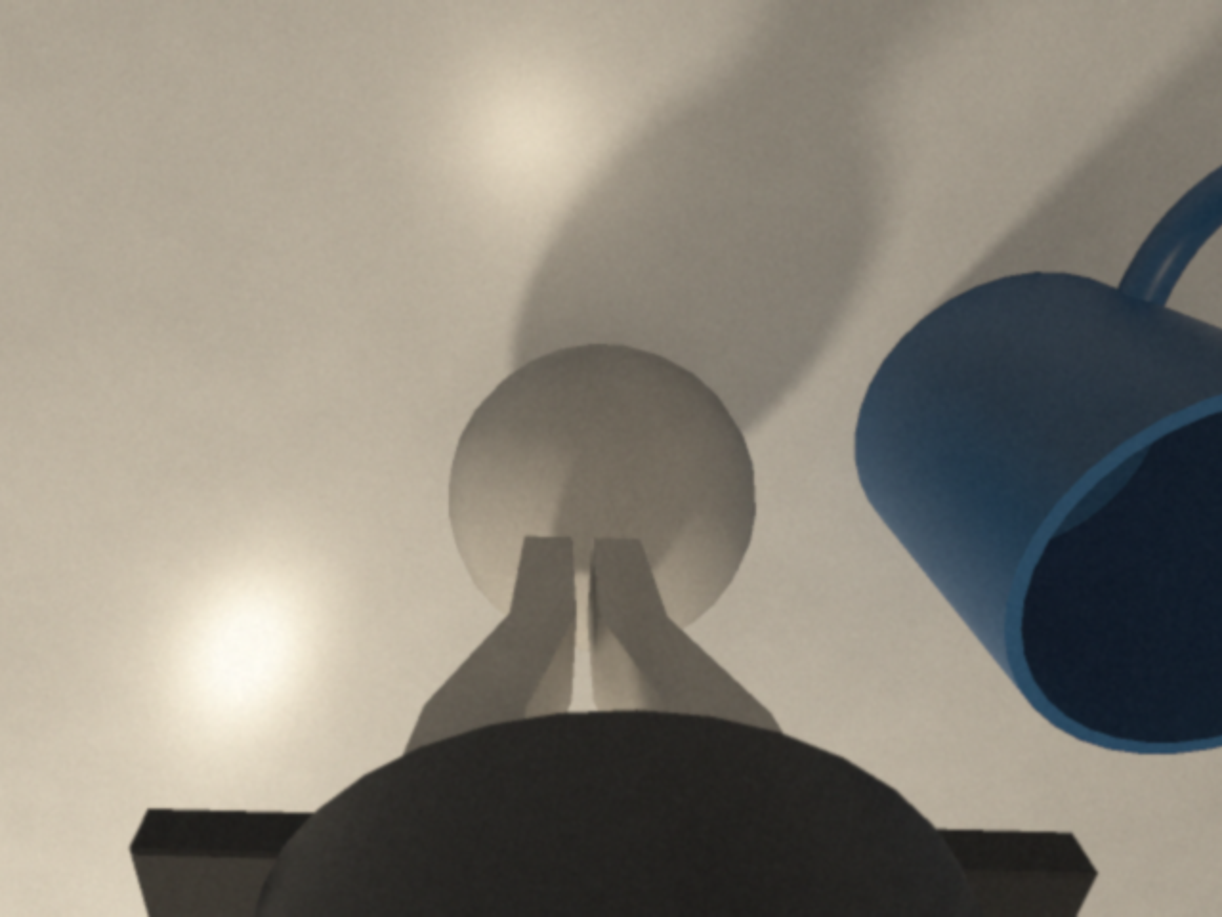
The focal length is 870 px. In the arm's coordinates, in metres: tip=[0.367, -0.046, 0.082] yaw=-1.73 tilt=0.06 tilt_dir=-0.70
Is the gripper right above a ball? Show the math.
Ball: pixel (604, 476)
Where the gripper would land: (577, 560)
Gap right in the picture: about 0.005 m
Gap up in the picture: about 0.015 m
Picture right, in the arm's axes = (cos(yaw), sin(yaw)) = (cos(-1.73), sin(-1.73)) = (-0.159, -0.987)
Picture up, in the arm's axes = (-sin(yaw), cos(yaw)) = (0.987, -0.159)
Move = gap right * picture right + gap up * picture up = 0.005 * (-0.159, -0.987) + 0.015 * (0.987, -0.159) = (0.014, -0.007) m
New position = tip + move = (0.367, -0.046) + (0.014, -0.007) = (0.381, -0.053) m
Distance to move = sqrt(0.014^2 + (-0.007)^2) = 0.016 m
Lined up (within 0.02 m)? 0.016 < 0.02, so yes
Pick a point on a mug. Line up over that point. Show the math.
Mug: pixel (1169, 537)
Where the gripper would land: (577, 560)
Gap right in the picture: about 0.146 m
Gap up in the picture: about -0.017 m (as if seen from straight overhead; perspective puts the point's pixel above the landing spot)
Picture right, in the arm's axes = (cos(yaw), sin(yaw)) = (cos(-1.73), sin(-1.73)) = (-0.159, -0.987)
Picture up, in the arm's axes = (-sin(yaw), cos(yaw)) = (0.987, -0.159)
Move = gap right * picture right + gap up * picture up = 0.146 * (-0.159, -0.987) + (-0.017) * (0.987, -0.159) = (-0.040, -0.141) m
New position = tip + move = (0.367, -0.046) + (-0.040, -0.141) = (0.327, -0.187) m
Distance to move = sqrt((-0.040)^2 + (-0.141)^2) = 0.147 m
Lined up before moving (within 0.02 m)? 0.147 >= 0.02, so no
